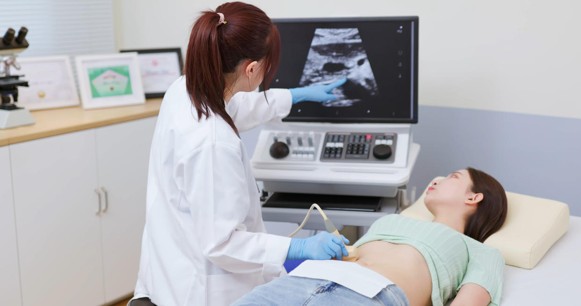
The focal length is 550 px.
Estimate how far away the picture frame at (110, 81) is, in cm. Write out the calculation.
Opposite edges: (77, 83), (141, 76)
True span: about 30.5 cm
Apparent span = sqrt((141 - 77)^2 + (83 - 76)^2) = 64 px
Depth = focal length * true span / apparent span = 550 * 30.5 / 64 = 262.1 cm
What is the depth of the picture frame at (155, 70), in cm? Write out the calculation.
Opposite edges: (120, 52), (181, 52)
True span: about 31.6 cm
Apparent span = 181 - 120 = 61 px
Depth = focal length * true span / apparent span = 550 * 31.6 / 61 = 284.9 cm
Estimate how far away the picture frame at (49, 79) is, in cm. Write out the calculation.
Opposite edges: (12, 72), (73, 72)
True span: about 28.1 cm
Apparent span = 73 - 12 = 61 px
Depth = focal length * true span / apparent span = 550 * 28.1 / 61 = 253.4 cm
